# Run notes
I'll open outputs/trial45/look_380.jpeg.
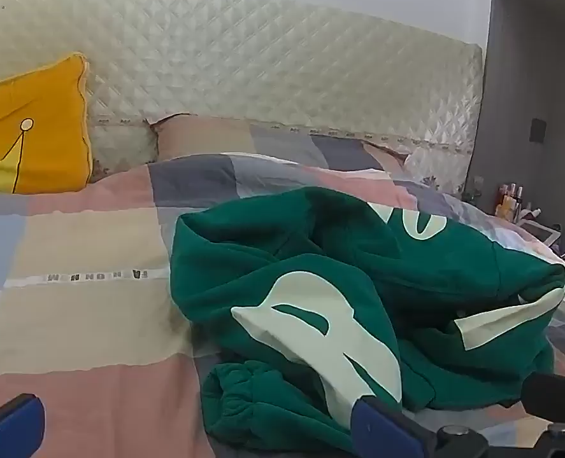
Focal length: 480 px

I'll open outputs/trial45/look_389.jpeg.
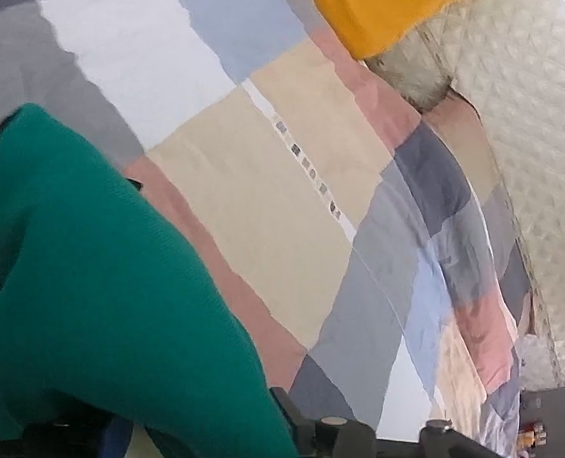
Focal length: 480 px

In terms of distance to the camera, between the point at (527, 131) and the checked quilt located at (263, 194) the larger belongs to the point at (527, 131).
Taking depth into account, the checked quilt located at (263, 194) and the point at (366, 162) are 28.6 centimetres apart.
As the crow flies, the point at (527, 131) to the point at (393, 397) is 77.0 centimetres.
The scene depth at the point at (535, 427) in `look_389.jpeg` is 142.9 centimetres.
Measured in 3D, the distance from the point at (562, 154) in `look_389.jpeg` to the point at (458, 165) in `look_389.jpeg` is 40.0 centimetres.
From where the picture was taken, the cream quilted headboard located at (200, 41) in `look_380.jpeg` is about 118.5 centimetres away.
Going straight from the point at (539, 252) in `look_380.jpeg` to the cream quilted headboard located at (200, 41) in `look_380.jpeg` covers 101.7 centimetres.
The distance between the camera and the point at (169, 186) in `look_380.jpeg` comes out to 93.9 centimetres.
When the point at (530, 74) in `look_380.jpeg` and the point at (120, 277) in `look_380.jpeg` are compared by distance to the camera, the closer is the point at (120, 277) in `look_380.jpeg`.
